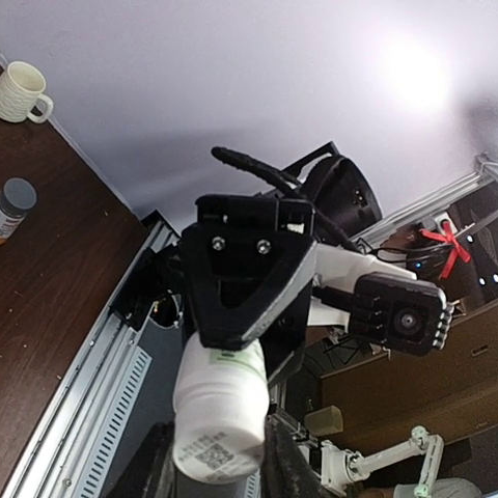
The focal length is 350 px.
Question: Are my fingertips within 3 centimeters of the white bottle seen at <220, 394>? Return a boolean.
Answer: True

